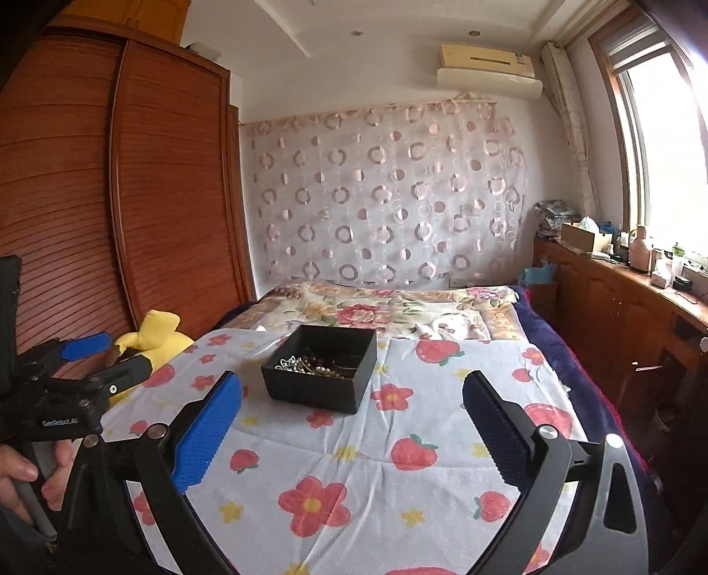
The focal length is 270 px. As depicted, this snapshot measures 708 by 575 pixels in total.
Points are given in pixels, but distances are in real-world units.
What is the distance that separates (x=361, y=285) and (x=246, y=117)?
1.93 metres

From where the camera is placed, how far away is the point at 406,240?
2.11 metres

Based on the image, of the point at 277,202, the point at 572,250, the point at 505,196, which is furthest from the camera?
the point at 277,202

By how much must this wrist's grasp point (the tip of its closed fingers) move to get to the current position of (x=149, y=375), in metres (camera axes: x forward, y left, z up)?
(0.016, 0.142, -0.017)

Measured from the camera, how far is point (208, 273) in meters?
1.18

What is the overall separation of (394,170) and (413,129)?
381mm

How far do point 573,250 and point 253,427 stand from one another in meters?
1.89

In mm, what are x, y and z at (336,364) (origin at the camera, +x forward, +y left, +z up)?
(403, 25, -100)

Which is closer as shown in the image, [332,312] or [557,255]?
[332,312]

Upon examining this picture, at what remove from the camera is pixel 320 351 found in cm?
43.5

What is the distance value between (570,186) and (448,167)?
44.23 inches

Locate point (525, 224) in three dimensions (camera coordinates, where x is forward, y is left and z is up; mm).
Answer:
(1835, -1393, 595)

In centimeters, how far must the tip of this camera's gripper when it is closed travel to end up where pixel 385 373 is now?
27.9

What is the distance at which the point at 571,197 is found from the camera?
1.63 meters

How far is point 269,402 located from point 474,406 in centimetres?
31.7

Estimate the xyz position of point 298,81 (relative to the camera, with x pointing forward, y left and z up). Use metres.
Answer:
(1.798, 0.474, 1.901)

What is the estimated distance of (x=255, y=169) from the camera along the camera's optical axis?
6.987 feet

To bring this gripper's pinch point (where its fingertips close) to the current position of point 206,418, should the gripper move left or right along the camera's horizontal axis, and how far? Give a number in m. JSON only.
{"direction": "left", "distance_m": 0.052}

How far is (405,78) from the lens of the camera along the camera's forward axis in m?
1.65

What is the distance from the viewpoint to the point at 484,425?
85 mm

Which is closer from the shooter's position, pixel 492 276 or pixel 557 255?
pixel 557 255

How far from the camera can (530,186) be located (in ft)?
5.65

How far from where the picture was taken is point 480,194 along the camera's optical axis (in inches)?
72.52

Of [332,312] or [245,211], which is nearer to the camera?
[332,312]

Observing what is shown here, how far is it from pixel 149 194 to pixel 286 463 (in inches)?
41.36

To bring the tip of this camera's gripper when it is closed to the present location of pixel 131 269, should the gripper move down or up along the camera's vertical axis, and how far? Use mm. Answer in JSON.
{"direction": "up", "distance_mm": 138}

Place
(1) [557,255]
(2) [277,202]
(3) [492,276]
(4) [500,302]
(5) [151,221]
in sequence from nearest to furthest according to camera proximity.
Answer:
1. (5) [151,221]
2. (4) [500,302]
3. (1) [557,255]
4. (3) [492,276]
5. (2) [277,202]
